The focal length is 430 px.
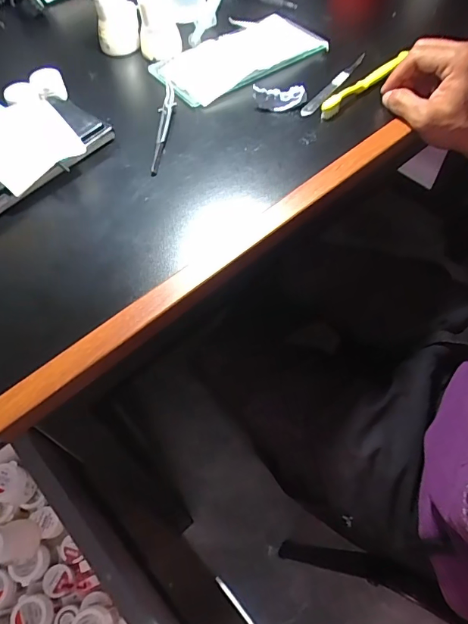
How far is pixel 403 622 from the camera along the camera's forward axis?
857mm

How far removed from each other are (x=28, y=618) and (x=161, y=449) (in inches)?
21.09

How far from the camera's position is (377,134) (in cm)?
43.4

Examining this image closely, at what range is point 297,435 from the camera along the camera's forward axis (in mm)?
548

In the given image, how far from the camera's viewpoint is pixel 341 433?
0.525 meters

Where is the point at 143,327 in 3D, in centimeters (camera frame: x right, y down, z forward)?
(-7.0, 1.2, 33.1)

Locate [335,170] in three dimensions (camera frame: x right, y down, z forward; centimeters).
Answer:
(9.7, -13.5, 41.0)

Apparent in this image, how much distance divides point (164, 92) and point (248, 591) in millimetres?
956

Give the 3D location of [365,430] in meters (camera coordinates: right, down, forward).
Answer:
(0.158, 0.143, 0.516)

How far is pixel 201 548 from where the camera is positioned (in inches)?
37.92

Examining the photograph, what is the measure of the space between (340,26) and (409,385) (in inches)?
18.76

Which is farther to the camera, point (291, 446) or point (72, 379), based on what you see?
point (291, 446)

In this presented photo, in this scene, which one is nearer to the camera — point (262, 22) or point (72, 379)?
point (72, 379)

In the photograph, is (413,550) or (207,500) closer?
(413,550)

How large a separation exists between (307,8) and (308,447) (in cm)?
57.8

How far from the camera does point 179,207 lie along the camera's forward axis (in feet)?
1.291

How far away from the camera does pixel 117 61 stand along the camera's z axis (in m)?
0.542

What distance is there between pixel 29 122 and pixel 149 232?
212 mm

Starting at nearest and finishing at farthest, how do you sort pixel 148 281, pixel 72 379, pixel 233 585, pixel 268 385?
pixel 72 379, pixel 148 281, pixel 268 385, pixel 233 585

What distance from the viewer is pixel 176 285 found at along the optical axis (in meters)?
0.349

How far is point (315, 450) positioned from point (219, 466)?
0.570 meters

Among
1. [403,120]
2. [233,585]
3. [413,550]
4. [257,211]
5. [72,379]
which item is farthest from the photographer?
[233,585]

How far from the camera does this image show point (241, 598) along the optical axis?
0.906 meters
